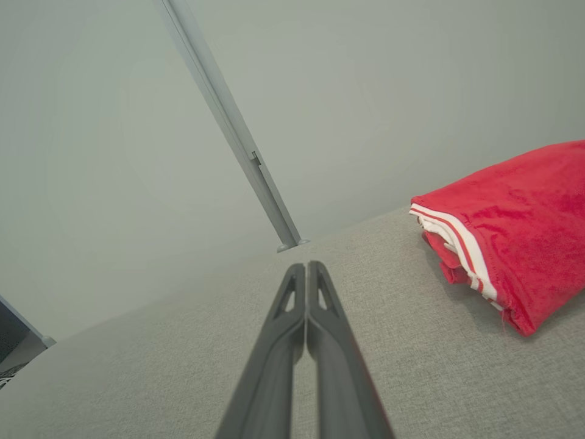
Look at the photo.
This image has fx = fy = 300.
Figure out whether the spot at pixel (386, 295) or the spot at pixel (73, 72) is nearer the camera.
=> The spot at pixel (386, 295).
What's the range from the camera to the spot at pixel (202, 272), in cm?
=> About 91.2 cm.
How far do you reckon the spot at pixel (476, 350) is from the spot at pixel (168, 264), in cm?
=> About 87.3 cm.
How much farther from the camera is the spot at pixel (168, 264) than the spot at pixel (476, 350), in cm?
=> About 70.4 cm.
What distance is the spot at pixel (150, 66) from the camera at, in cm?
=> About 70.5 cm.
Is the spot at pixel (512, 383) out past 13 cm from the camera?
=> Yes.
